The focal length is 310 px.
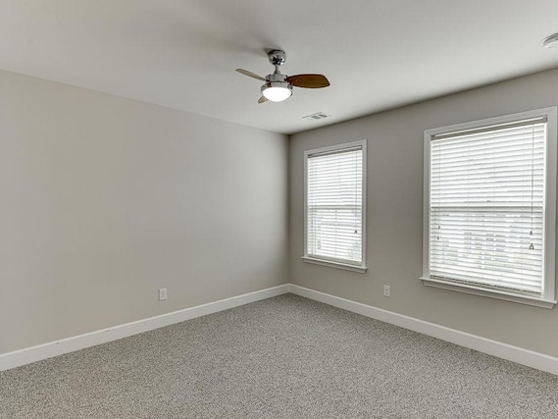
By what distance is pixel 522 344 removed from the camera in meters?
2.72

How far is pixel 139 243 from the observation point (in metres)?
3.31

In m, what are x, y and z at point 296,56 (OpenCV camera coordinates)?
(0.13, -1.15, 2.34)

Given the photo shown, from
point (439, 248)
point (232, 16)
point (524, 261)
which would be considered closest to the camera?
point (232, 16)

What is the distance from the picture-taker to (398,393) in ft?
7.44

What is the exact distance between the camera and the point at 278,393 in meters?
2.25

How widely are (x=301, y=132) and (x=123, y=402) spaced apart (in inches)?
150

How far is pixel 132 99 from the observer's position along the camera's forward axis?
3233 millimetres

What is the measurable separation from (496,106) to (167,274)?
3.72 meters

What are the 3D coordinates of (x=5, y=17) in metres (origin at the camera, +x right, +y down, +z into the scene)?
(-1.65, -1.16, 1.83)

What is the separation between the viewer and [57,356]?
274 cm

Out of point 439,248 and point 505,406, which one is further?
point 439,248

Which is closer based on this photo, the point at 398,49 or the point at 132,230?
the point at 398,49

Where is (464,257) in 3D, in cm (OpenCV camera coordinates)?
(180, 47, 306)

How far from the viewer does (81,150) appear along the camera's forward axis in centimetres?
292

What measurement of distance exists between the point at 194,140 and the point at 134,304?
6.48 feet

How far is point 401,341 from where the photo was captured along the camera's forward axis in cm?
312

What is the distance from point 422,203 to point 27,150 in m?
3.81

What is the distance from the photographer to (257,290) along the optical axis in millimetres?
4448

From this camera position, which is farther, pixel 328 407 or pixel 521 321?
pixel 521 321

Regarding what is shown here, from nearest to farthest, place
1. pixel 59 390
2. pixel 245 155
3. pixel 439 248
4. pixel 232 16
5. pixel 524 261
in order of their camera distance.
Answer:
pixel 232 16, pixel 59 390, pixel 524 261, pixel 439 248, pixel 245 155

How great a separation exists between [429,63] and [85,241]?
3.42 metres

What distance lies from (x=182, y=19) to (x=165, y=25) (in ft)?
0.45
